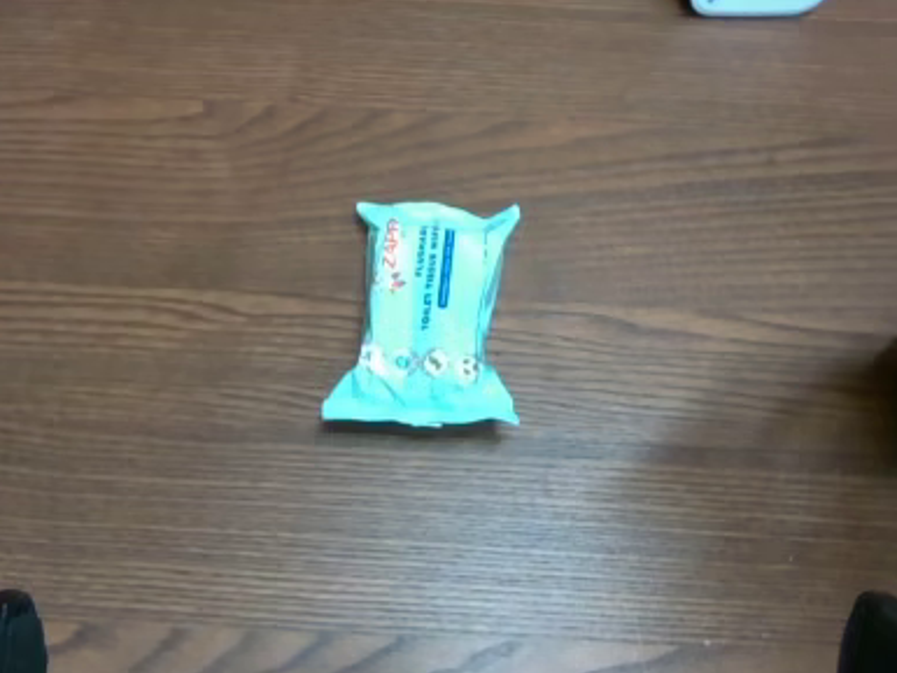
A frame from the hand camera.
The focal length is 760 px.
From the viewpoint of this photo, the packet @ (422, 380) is 34.0 cm away.
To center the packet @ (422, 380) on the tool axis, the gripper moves 0.3 cm to the left and 8.3 cm down.
